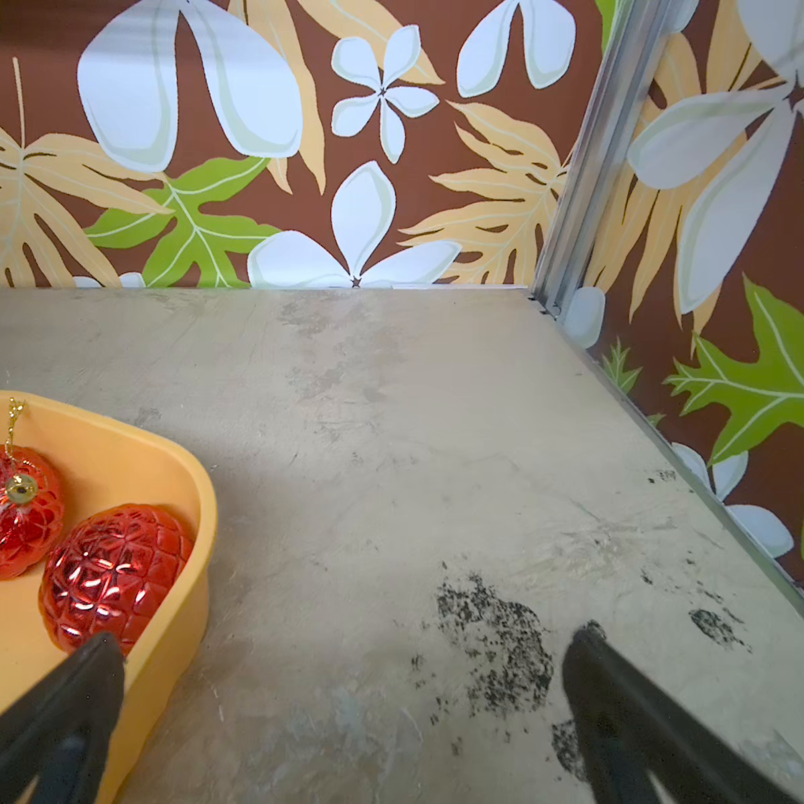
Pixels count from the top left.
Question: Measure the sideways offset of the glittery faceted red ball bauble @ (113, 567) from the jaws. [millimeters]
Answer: left: 83 millimeters

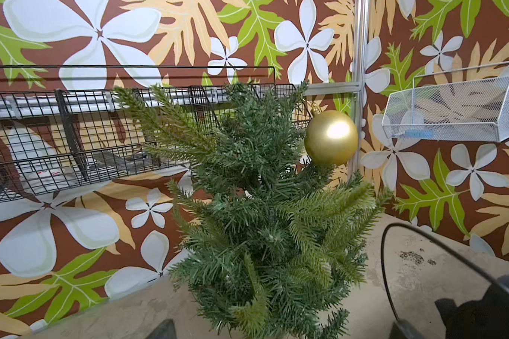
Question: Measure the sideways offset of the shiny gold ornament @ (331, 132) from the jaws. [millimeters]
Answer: right: 48 millimeters

